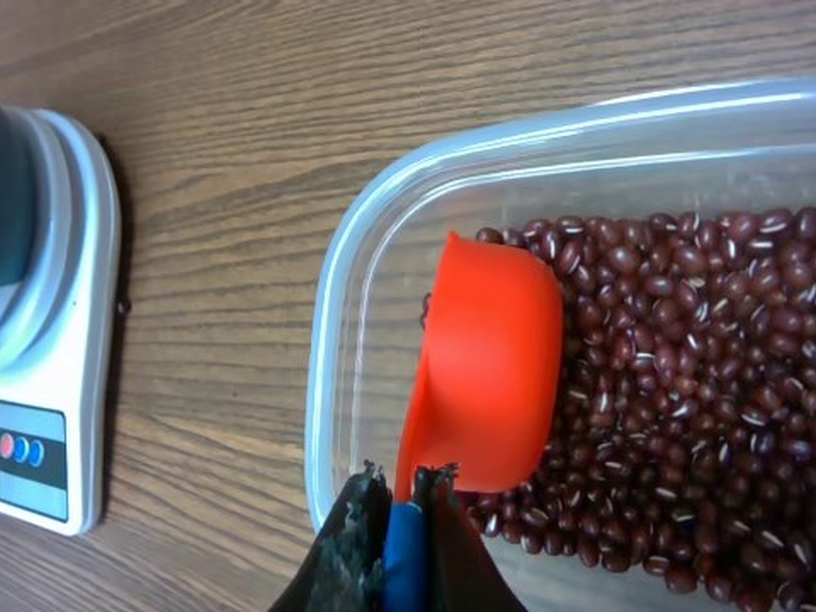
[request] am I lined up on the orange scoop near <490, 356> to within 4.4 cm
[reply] Yes
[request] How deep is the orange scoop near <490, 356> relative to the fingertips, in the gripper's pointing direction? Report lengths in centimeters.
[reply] 2.7 cm forward.
